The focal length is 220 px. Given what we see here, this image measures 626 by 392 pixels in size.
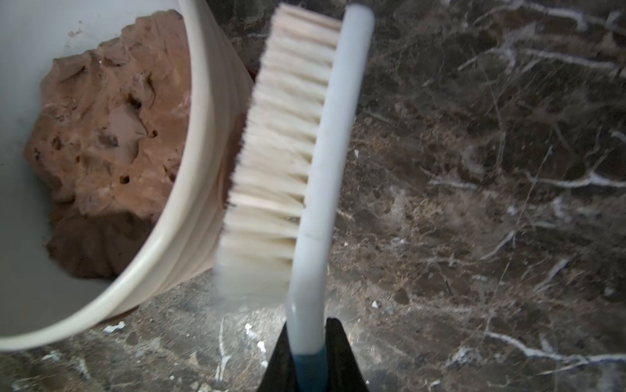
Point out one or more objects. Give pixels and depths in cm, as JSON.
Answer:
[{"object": "white-bristled brush", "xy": [287, 136], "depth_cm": 7.0}]

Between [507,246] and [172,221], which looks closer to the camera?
[172,221]

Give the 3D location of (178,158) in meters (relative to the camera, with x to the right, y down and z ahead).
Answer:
(-0.089, -0.027, 0.148)

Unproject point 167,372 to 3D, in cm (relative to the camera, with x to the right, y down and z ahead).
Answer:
(-17.5, 19.4, 26.8)

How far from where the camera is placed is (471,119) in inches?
9.22

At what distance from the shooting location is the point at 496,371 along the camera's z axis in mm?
225

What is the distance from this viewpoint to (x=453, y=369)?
0.753ft

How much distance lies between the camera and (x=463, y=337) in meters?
0.23

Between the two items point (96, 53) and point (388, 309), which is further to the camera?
point (388, 309)

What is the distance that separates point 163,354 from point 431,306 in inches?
12.59

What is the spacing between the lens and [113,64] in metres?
0.16

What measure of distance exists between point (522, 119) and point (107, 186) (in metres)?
0.38

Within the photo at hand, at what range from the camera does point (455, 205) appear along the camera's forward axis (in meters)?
0.23

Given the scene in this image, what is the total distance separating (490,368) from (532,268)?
0.349ft

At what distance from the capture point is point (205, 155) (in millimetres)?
87

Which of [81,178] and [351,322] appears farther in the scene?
[351,322]

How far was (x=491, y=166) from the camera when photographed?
0.756 feet

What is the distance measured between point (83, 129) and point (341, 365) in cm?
22.5
